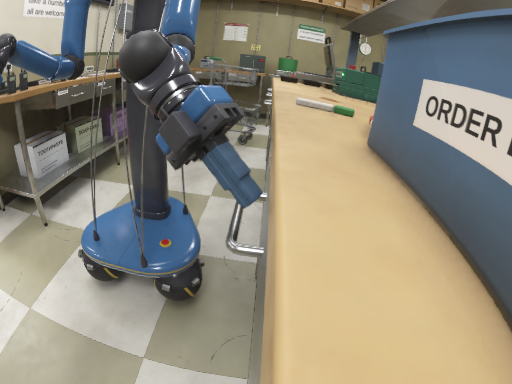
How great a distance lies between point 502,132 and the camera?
0.08 m

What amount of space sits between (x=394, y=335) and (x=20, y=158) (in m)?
2.12

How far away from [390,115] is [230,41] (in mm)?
4650

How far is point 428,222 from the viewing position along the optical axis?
0.442 ft

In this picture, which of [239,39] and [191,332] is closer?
[191,332]

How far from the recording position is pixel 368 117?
544mm

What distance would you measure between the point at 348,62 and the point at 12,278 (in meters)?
3.10

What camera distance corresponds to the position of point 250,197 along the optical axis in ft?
0.89

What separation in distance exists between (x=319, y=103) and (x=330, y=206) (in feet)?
1.37

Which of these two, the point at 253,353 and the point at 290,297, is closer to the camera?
the point at 290,297

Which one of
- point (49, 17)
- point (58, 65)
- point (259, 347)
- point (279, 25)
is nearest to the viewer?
point (259, 347)

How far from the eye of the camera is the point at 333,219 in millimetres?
128

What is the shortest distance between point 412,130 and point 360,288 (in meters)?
0.15

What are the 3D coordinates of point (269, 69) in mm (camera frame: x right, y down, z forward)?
(247, -2245, 4186)

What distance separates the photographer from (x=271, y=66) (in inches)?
163.64

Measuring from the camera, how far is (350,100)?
96.5 centimetres

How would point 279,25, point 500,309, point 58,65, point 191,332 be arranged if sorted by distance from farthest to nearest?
point 279,25 → point 191,332 → point 58,65 → point 500,309

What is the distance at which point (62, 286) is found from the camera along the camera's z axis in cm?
91.1

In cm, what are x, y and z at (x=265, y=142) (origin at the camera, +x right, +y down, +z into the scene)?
(12.5, -65.4, 324.4)

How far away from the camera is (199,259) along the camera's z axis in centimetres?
103.6

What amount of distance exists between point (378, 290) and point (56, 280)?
142.2cm

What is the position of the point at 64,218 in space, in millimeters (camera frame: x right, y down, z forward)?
(-1319, 183, 1356)

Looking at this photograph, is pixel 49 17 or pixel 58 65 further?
pixel 49 17
